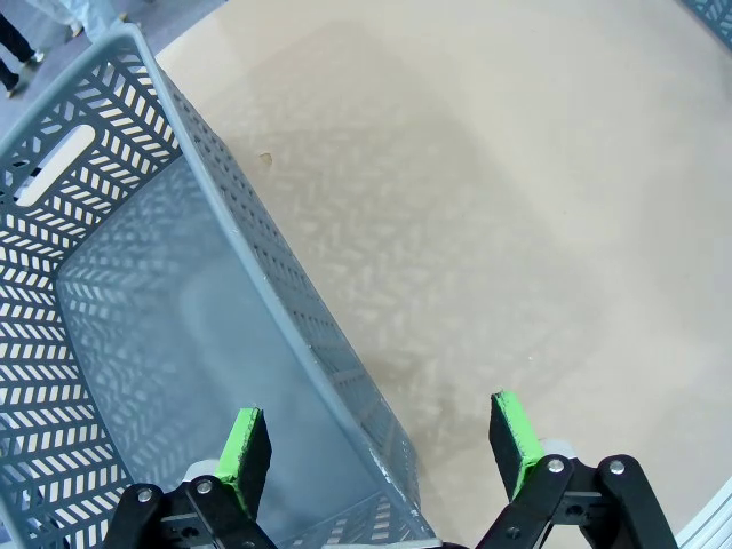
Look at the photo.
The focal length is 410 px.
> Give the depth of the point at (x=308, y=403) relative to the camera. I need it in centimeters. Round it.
Close to 25 centimeters.
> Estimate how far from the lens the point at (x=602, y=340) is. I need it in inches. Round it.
It's about 9 inches away.
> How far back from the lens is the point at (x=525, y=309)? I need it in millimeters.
I'd estimate 237 millimeters.
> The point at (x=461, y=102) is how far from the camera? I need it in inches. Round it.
It's roughly 10 inches from the lens.
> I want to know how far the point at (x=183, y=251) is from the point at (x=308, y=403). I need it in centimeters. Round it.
Estimated: 14 centimeters.
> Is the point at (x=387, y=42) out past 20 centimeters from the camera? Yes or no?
yes
